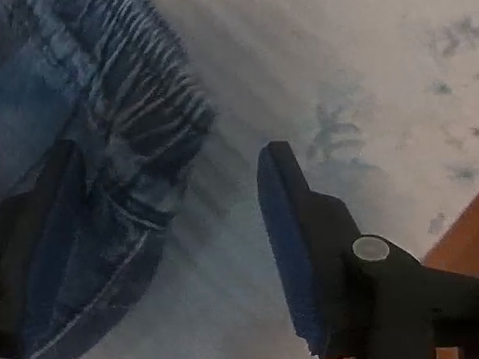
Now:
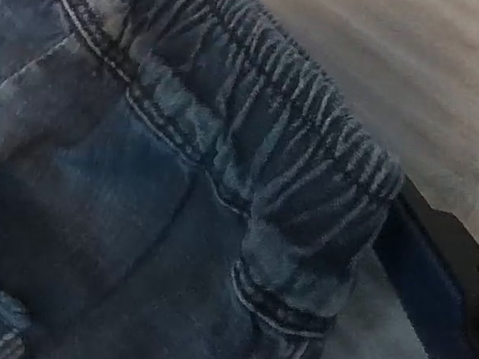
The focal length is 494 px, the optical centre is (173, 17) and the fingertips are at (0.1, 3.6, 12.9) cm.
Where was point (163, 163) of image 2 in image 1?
[54, 94]
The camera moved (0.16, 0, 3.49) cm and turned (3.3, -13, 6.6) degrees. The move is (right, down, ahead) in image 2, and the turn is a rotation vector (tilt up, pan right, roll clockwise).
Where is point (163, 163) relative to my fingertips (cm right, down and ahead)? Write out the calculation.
Same point in image 1: (54, 94)
Lens distortion: small
With the camera's turn undone = (54, 94) rotated by (-3.3, 13, -6.6) degrees = (178, 128)
Shift in y = 128 - 163 = -35 px
Pixels from centre = 128 - 17 = 111 px
Depth = (focal length * move down - pixels from centre * move ahead) / shift = (494 * 0 - 111 * 3.49) / (-35) = (0 - 387.39) / (-35) = -387.39 / (-35) = 11.1 cm
Right of the camera = (x - centre x) * depth / focal length = (163 - 173) * 11.1 / 494 = -0.2 cm
Down from the camera = (y - centre y) * depth / focal length = (163 - 17) * 11.1 / 494 = 3.3 cm
From the fingertips = (right, down, depth) - fingertips = (-0.2, 3.3, 11.1) - (0.1, 3.6, 12.9) = (-0.3, -0.3, -1.8) cm
Would closing now pinch that exact spot? yes
